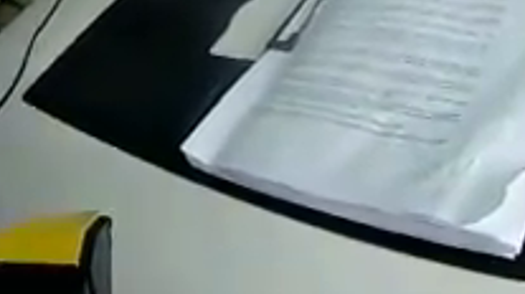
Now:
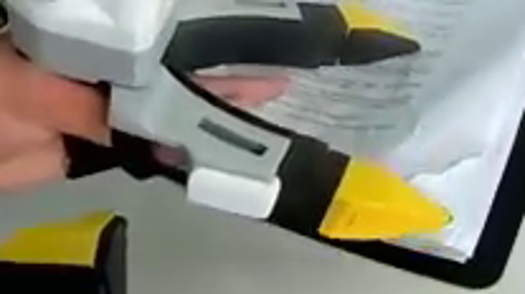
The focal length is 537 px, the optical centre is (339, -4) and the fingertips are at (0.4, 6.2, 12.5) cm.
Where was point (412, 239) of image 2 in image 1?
[460, 237]
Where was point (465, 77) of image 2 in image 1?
[503, 98]
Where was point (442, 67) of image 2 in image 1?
[481, 87]
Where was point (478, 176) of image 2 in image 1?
[520, 183]
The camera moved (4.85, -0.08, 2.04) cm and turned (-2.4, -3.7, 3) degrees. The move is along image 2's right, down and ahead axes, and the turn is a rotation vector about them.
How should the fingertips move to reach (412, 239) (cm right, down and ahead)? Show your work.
Match in image 1: (460, 237)
Lens distortion: too large to triangulate
Depth ≈ 20.2 cm
Right of the camera ≈ 3.0 cm
Down from the camera ≈ 9.9 cm
Offset = (right, down, depth) − fingertips = (3.0, 9.9, 20.2) − (0.4, 6.2, 12.5) = (2.6, 3.7, 7.7) cm
Between the fingers? no
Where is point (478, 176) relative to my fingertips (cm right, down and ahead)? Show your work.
Match in image 1: (520, 183)
Lens distortion: too large to triangulate
Depth ≈ 21.2 cm
Right of the camera ≈ 5.8 cm
Down from the camera ≈ 7.6 cm
Offset = (right, down, depth) − fingertips = (5.8, 7.6, 21.2) − (0.4, 6.2, 12.5) = (5.4, 1.4, 8.7) cm
Between the fingers? no
